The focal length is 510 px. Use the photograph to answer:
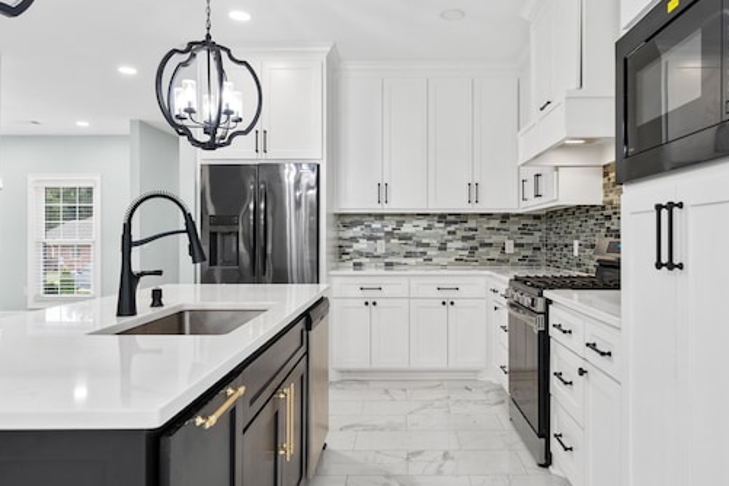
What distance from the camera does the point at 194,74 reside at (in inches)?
197

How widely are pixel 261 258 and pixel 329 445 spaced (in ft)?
5.37

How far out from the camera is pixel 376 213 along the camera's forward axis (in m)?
4.74

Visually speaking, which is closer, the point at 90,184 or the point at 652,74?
the point at 652,74

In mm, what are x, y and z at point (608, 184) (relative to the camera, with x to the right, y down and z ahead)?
(1586, -382, 3204)

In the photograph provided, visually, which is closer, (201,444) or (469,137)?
(201,444)

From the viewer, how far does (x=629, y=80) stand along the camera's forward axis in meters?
1.57

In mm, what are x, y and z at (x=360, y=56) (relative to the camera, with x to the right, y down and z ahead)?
(-30, -1595, 4362)

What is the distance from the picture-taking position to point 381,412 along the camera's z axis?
3.54 meters

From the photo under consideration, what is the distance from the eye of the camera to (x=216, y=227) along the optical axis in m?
4.14

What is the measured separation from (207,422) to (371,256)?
3.86 meters

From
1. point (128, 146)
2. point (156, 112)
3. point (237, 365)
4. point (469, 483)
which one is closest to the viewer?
point (237, 365)

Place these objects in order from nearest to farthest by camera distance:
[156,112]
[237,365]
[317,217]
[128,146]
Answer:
1. [237,365]
2. [317,217]
3. [156,112]
4. [128,146]

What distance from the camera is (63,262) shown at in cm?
799

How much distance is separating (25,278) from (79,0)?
5864mm

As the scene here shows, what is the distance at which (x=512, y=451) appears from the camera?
2.80 meters

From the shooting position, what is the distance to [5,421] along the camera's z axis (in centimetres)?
84

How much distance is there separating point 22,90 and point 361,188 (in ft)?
12.7

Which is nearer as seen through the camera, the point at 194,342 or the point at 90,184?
the point at 194,342

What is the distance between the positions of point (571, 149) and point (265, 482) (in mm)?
2445

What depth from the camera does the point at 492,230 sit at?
4785mm

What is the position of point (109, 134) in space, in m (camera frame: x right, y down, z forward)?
(-3.75, -1.61, 7.86)

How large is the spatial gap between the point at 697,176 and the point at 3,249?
9.11 meters
